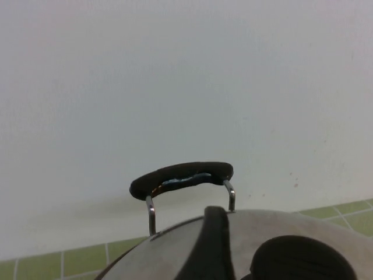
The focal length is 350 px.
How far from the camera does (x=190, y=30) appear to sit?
1.027 ft

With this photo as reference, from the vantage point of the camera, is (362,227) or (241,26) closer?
(241,26)

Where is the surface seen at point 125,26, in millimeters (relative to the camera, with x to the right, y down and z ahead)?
(-49, -100, 300)

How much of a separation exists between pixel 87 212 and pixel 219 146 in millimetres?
159

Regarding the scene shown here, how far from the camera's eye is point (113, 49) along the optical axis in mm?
306

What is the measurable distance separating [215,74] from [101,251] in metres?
0.243

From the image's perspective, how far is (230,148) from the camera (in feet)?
1.267

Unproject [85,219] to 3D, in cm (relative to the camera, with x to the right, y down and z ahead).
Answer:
(-10.7, 8.1, 38.3)

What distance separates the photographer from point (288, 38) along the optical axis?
339 millimetres

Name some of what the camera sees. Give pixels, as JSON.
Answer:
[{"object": "black knob", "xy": [304, 259]}]

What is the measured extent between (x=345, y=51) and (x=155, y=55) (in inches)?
7.66

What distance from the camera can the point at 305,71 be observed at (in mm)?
361

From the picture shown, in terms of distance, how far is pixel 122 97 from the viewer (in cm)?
32.8

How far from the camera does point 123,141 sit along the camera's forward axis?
349 mm

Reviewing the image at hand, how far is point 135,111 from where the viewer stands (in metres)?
0.337

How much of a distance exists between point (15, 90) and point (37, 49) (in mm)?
42
